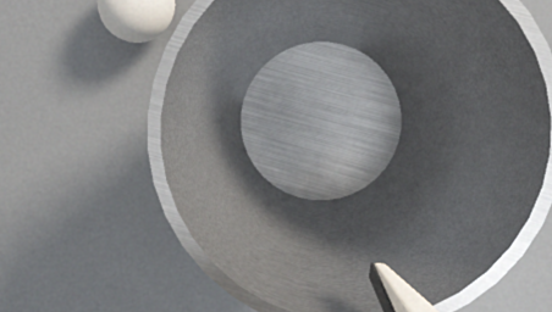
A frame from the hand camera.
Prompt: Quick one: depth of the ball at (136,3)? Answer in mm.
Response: 189 mm.

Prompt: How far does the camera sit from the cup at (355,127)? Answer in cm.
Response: 21.5 cm.

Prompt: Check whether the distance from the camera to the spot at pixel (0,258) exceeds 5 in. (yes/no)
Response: Yes.

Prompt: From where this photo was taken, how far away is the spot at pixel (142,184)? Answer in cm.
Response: 22.1 cm.

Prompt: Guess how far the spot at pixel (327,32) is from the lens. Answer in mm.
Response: 200 mm.

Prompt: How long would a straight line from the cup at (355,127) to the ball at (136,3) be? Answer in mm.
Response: 89 mm.

